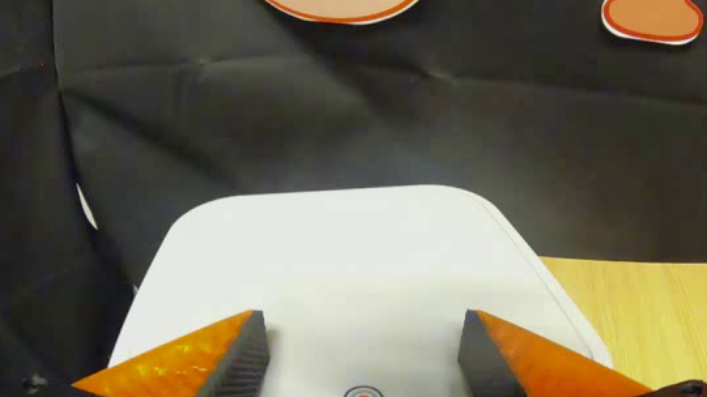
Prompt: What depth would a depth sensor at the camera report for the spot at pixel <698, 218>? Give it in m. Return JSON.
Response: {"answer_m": 0.472}

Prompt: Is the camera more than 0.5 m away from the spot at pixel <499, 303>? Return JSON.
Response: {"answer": false}

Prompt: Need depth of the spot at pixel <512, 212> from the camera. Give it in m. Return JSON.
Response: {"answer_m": 0.582}

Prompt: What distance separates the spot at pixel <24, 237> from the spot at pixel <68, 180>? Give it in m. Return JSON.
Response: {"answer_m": 0.150}

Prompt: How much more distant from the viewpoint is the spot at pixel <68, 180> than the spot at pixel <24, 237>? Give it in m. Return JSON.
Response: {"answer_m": 0.087}

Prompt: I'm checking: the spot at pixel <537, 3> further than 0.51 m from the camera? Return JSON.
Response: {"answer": false}

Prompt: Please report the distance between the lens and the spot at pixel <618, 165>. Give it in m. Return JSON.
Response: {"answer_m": 0.467}

